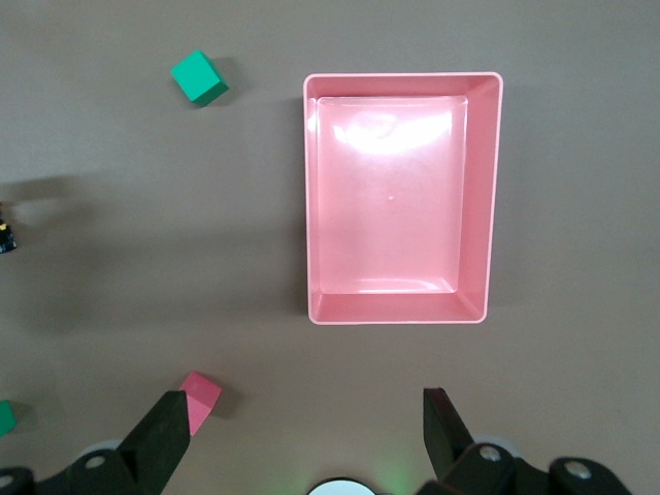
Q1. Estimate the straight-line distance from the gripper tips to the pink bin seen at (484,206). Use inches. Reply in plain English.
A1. 17.4 in away.

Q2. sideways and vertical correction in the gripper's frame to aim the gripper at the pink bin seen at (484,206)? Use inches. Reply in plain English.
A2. Move 8.5 in right and 2.9 in up.

